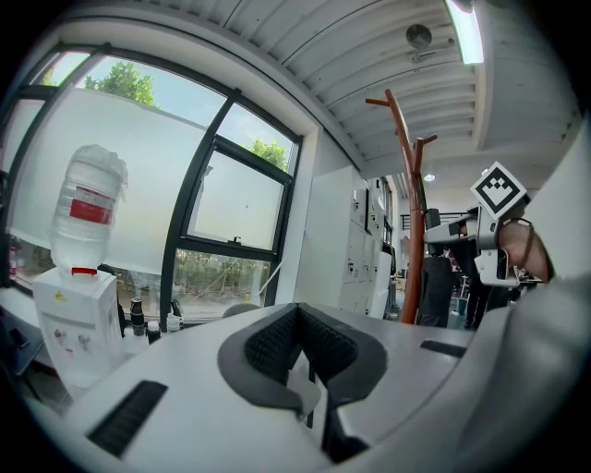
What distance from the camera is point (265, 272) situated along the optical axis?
133.0cm

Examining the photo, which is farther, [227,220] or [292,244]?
[292,244]

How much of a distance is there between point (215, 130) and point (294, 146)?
37.35 inches

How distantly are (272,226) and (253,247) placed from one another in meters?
0.282

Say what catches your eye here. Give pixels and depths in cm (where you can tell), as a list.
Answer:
- stand (417, 231): 23.8 cm
- water dispenser (79, 314)

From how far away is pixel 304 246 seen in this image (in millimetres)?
1174

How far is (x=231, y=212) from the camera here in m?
1.085

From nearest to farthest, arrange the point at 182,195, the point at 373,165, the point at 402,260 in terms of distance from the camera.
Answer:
the point at 182,195 → the point at 373,165 → the point at 402,260

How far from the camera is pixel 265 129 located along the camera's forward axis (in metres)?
1.278

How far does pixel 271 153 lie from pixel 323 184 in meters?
0.677

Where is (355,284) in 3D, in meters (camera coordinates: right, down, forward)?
(0.476, 0.372, 1.022)

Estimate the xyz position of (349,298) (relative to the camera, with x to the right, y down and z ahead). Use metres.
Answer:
(0.402, 0.462, 0.955)

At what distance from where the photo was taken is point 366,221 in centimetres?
113.2

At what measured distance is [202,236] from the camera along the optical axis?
94.4 cm

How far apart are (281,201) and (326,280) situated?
2.904ft

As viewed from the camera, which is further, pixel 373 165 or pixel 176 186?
pixel 373 165

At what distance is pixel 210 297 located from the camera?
979 mm

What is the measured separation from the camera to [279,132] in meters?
1.401
